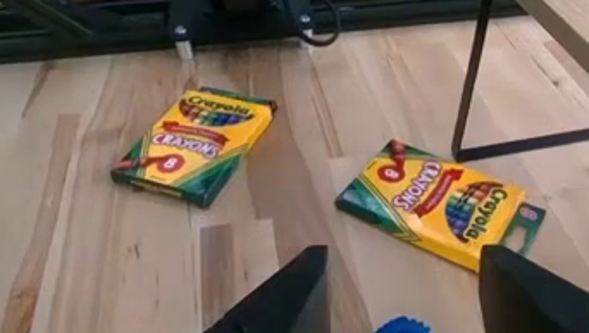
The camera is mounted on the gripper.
The image puts point (295, 76) at a depth of 47.4 cm.
Seen from the camera, point (116, 168) lies at a depth of 38.4 cm.
In this image, the depth of point (248, 56) is roughly 49.9 cm.
Point (52, 302) lies at roughly 32.0 cm from the camera.
Between point (333, 6) and point (76, 223), the greater distance from the camera belongs to point (333, 6).
Point (162, 297) sits 31.8 cm from the camera.
distance from point (76, 223) to point (295, 76) is roughly 20.7 cm
Point (248, 56) and point (333, 6) are 9.1 cm apart.
